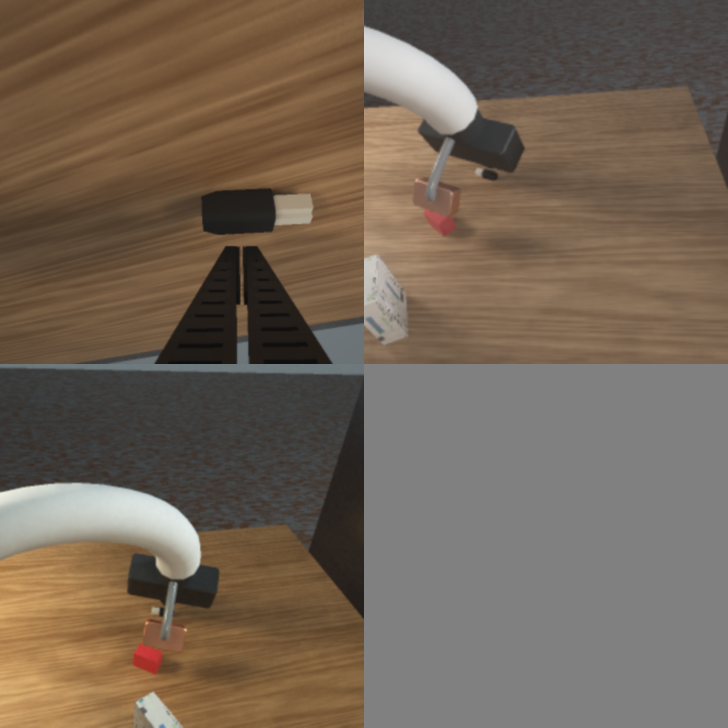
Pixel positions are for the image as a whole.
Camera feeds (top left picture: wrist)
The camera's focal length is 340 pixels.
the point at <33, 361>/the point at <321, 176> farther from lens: point at <33, 361>
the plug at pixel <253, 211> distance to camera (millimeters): 126
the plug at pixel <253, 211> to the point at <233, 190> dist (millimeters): 12
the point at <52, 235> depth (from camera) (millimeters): 166
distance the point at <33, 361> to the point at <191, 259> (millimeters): 343
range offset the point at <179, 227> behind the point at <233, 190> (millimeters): 28
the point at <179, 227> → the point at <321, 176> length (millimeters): 68
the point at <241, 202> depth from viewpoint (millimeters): 128
